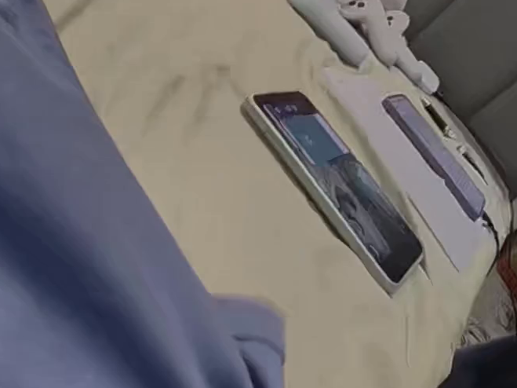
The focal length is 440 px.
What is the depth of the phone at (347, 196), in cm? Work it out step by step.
True span ≈ 15.2 cm
Opposite edges: (266, 93), (408, 273)
Span in pixels = √((408 − 266)² + (273 − 93)²) = 229 px
Depth = focal length × true span / span in pixels = 440 × 15.2 / 229 = 29.2 cm
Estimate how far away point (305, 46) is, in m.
0.41
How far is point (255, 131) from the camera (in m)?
0.27
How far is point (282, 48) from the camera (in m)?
0.37
